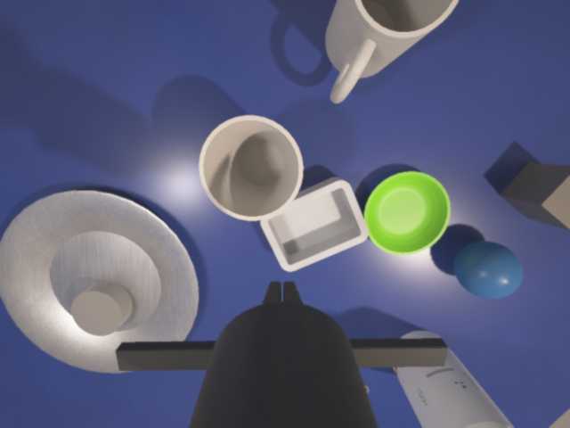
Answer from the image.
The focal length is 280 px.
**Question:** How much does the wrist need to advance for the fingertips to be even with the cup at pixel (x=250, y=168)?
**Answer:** The remaining forward travel before the fingers are even with the cup at pixel (x=250, y=168) is 140 mm.

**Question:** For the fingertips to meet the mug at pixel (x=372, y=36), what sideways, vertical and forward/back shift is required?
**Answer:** In the end effector's own frame, reaching the mug at pixel (x=372, y=36) takes a move of 57 mm right, 147 mm up and 50 mm forward.

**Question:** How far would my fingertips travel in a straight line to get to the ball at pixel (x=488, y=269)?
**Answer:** From the fingertips, the distance to the ball at pixel (x=488, y=269) comes to 213 mm.

